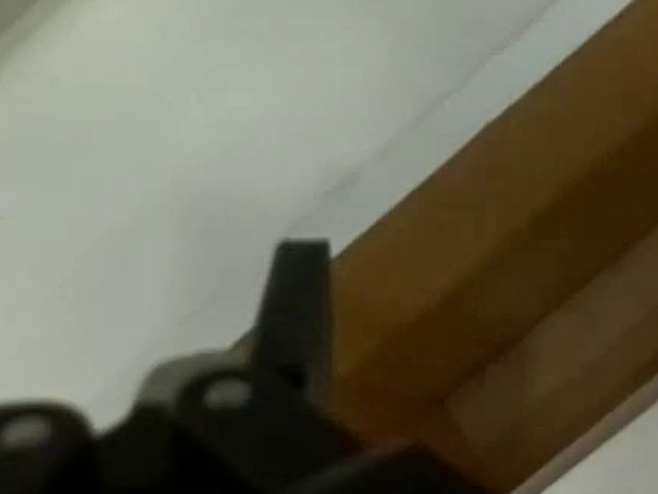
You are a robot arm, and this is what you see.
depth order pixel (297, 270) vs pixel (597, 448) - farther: Pixel (597, 448)
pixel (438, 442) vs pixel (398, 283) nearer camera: Pixel (398, 283)
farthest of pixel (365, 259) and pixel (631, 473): Pixel (365, 259)
